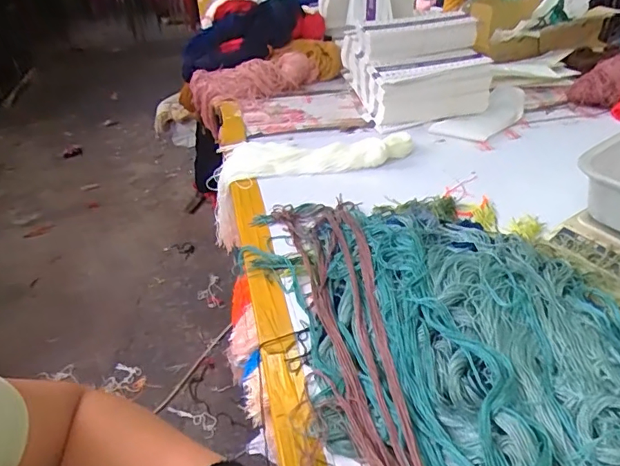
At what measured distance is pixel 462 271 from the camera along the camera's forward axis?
1.546ft

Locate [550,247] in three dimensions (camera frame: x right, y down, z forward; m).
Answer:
(0.287, 0.018, 0.573)

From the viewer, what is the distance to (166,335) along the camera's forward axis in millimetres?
1346

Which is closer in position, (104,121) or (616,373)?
(616,373)

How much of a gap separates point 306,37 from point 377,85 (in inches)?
11.90

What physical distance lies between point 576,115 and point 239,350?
0.834m

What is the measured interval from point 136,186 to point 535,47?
4.658 feet

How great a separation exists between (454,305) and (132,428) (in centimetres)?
29.3

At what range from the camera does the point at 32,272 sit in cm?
158.9

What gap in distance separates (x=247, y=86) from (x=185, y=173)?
103.0 centimetres

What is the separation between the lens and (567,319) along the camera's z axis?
1.416ft

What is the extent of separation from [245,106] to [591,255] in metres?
0.713

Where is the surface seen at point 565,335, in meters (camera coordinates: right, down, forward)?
(0.218, 0.088, 0.411)

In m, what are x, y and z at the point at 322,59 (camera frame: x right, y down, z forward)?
(0.028, -0.399, 1.103)

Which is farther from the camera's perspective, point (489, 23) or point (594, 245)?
point (489, 23)

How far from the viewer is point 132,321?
1.370 meters

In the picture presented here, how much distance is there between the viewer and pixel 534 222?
0.709 m

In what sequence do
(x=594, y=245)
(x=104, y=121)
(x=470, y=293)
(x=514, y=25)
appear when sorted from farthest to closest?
(x=104, y=121), (x=514, y=25), (x=594, y=245), (x=470, y=293)

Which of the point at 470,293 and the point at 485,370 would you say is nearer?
the point at 485,370

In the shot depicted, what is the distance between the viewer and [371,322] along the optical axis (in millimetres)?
493

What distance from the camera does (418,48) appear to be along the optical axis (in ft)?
3.219

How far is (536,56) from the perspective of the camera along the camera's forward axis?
1192mm

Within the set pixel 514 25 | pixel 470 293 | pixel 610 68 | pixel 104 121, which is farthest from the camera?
pixel 104 121
